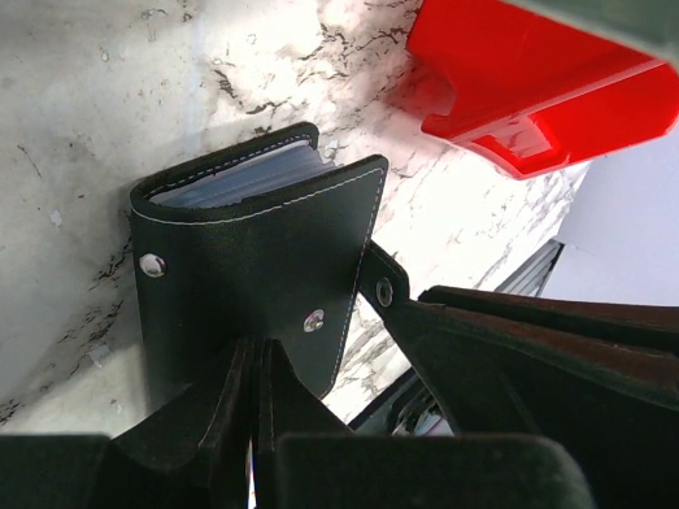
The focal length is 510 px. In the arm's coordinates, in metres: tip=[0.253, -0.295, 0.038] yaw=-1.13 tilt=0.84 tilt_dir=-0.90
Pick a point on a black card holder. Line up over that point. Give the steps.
Black card holder: at (265, 266)
Spot straight below the gripper: (195, 310)
Offset right in the image: about 0.006 m
Offset up in the image: about 0.028 m
Image right, in the arm's axes = (cos(yaw), sin(yaw)) = (cos(-1.13), sin(-1.13)) = (0.427, -0.904)
Image up, in the arm's axes = (-sin(yaw), cos(yaw)) = (0.904, 0.427)
Move = offset right * image right + offset up * image up = 0.006 * (0.427, -0.904) + 0.028 * (0.904, 0.427) = (0.028, 0.007) m
New position = tip + move = (0.253, -0.295) + (0.028, 0.007) = (0.281, -0.288) m
Distance to move = sqrt(0.028^2 + 0.007^2) = 0.029 m
Lined up before the move (within 0.02 m)? 0.029 >= 0.02, so no
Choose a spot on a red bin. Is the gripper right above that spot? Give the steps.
Red bin: at (551, 95)
Spot straight below the gripper: (195, 310)
Offset right in the image: about 0.091 m
Offset up in the image: about 0.059 m
Image right, in the arm's axes = (cos(yaw), sin(yaw)) = (cos(-1.13), sin(-1.13)) = (0.427, -0.904)
Image up, in the arm's axes = (-sin(yaw), cos(yaw)) = (0.904, 0.427)
Move = offset right * image right + offset up * image up = 0.091 * (0.427, -0.904) + 0.059 * (0.904, 0.427) = (0.092, -0.057) m
New position = tip + move = (0.253, -0.295) + (0.092, -0.057) = (0.345, -0.352) m
Distance to move = sqrt(0.092^2 + (-0.057)^2) = 0.108 m
Lined up (within 0.02 m)? 0.108 >= 0.02, so no
